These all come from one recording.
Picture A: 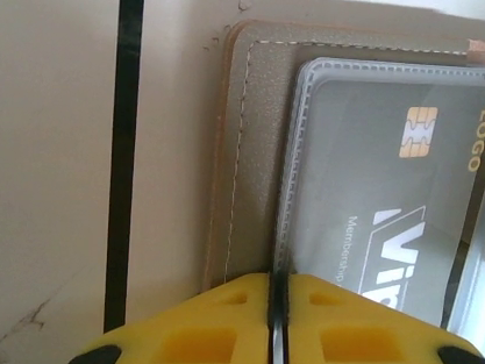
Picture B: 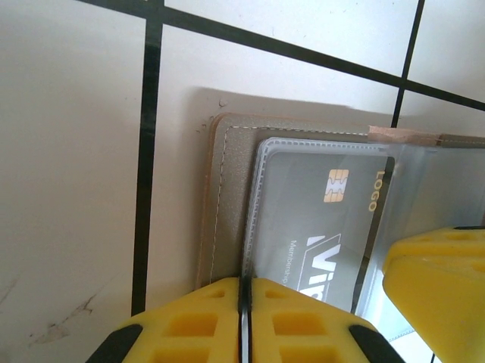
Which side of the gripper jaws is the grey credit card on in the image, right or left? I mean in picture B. Right.
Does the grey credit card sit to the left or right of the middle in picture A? Right.
